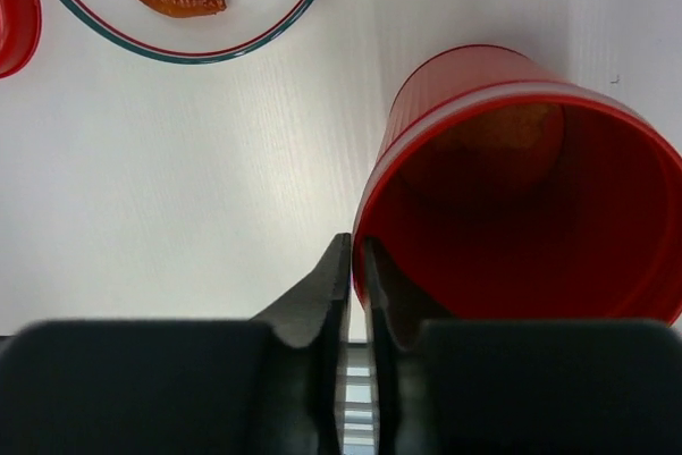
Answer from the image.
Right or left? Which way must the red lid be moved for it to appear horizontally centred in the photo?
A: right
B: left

A

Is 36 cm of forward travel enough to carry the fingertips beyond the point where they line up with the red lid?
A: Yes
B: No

A

